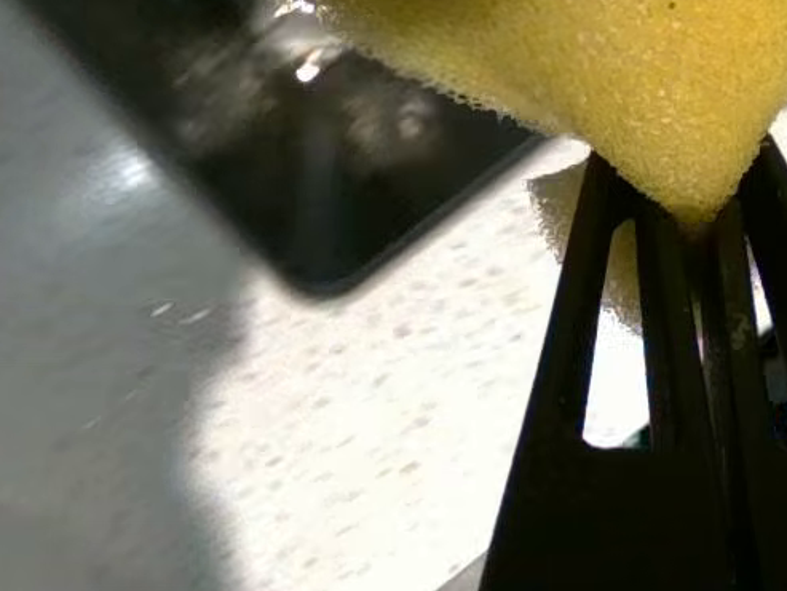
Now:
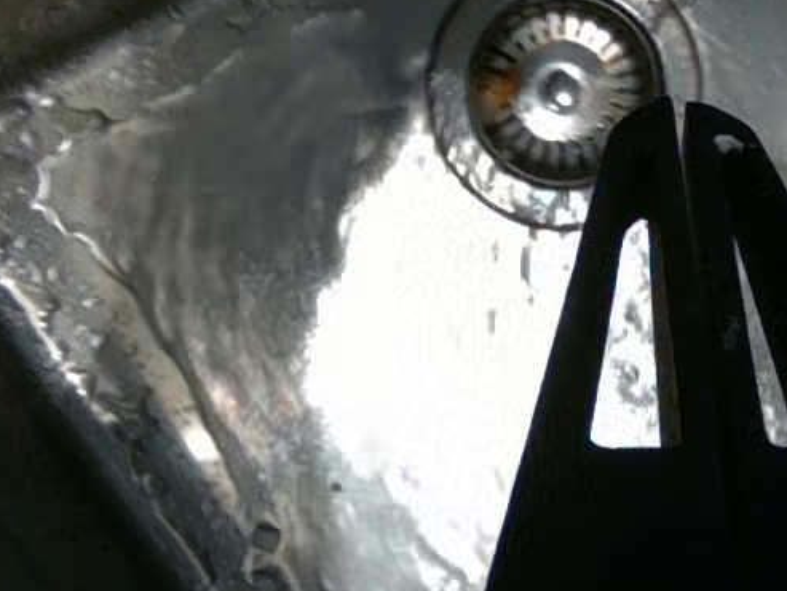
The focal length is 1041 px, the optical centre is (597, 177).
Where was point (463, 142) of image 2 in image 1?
out of view
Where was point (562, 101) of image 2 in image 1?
out of view
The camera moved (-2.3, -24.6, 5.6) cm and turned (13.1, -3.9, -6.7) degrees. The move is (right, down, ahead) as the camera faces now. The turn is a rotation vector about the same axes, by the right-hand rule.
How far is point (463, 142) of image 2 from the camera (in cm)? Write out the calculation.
Match in image 1: out of view, so can't triangulate
Depth by eye ≈ 42.8 cm
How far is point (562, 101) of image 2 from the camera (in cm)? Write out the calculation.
Match in image 1: out of view, so can't triangulate
Depth by eye ≈ 43.4 cm
